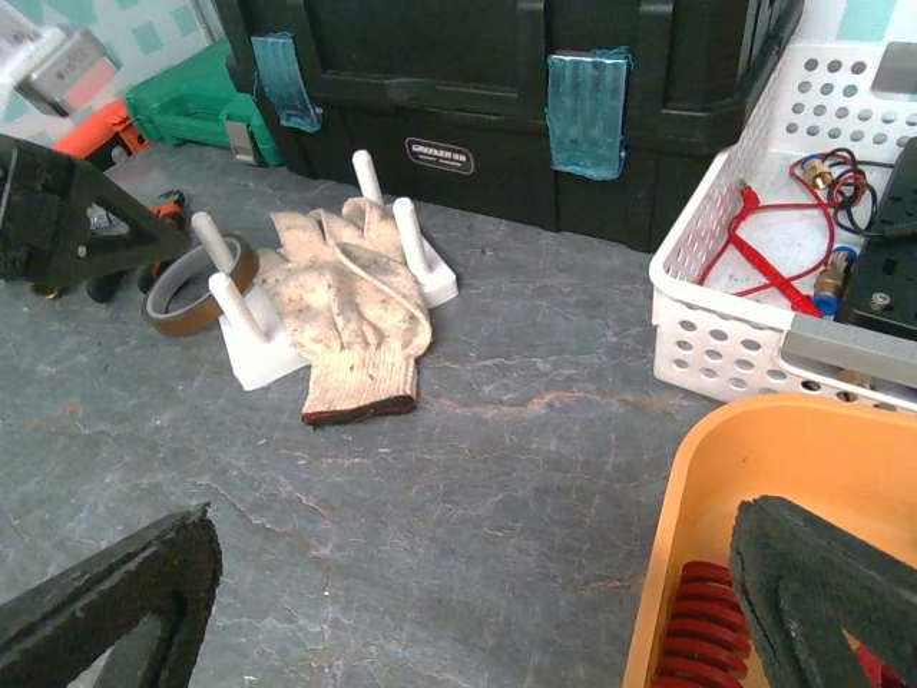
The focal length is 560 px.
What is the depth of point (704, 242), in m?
0.333
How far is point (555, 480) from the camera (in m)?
0.284
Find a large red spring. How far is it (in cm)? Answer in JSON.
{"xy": [705, 648], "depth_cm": 19.8}
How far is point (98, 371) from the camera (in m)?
0.394
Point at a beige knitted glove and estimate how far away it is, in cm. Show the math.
Location: (346, 294)
Endpoints: (287, 329), (419, 288)
Size in pixels = √((419 - 287)² + (329 - 288)²) = 138 px
Actual size ≈ 9.0 cm
Depth = focal length × actual size / size in pixels = 560 × 9.0 / 138 = 36.5 cm
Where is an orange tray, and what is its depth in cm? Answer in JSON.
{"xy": [841, 459], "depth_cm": 23.0}
